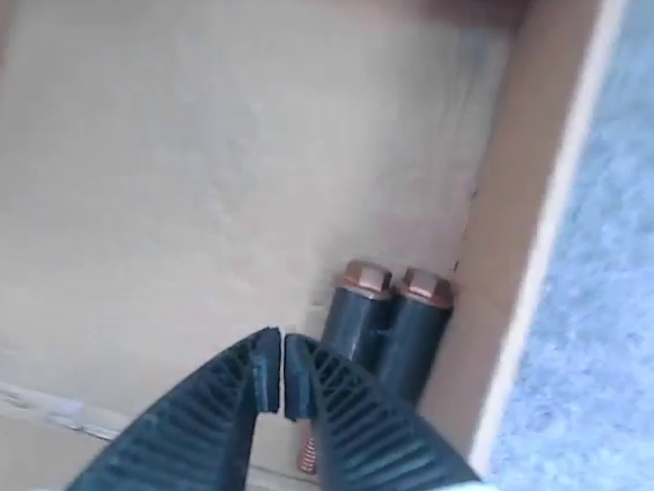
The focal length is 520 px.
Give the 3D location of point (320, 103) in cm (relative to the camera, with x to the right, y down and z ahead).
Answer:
(-0.2, -5.0, 18.6)

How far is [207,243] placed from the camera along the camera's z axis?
189 mm

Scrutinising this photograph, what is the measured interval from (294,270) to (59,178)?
91mm

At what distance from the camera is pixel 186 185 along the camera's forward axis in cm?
18.9

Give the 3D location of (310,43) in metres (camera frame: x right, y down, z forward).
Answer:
(-0.006, -0.071, 0.186)

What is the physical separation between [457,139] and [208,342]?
0.372ft

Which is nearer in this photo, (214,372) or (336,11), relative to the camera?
(214,372)

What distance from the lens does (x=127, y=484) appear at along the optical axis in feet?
0.26

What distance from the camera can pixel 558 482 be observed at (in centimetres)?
18.4

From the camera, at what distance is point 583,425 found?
7.20 inches

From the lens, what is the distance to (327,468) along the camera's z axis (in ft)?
0.29

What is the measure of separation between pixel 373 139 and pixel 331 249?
0.136ft

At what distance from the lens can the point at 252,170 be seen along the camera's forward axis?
18.8 cm

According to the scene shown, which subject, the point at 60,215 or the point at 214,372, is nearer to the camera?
the point at 214,372

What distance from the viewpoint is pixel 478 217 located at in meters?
0.17

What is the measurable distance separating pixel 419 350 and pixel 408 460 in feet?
0.29

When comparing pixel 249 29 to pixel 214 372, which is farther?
pixel 249 29

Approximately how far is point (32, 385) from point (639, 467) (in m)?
0.22

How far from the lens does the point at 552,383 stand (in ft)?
0.60

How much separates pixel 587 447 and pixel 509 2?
0.16m

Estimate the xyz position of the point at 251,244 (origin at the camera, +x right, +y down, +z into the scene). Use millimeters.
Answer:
(-27, 0, 188)
